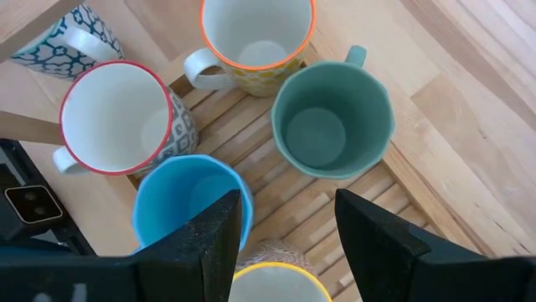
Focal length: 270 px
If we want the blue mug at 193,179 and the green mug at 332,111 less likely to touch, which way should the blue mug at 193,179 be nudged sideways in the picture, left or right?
Left.
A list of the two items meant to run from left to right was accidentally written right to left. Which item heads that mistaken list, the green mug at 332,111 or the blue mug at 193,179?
The green mug.
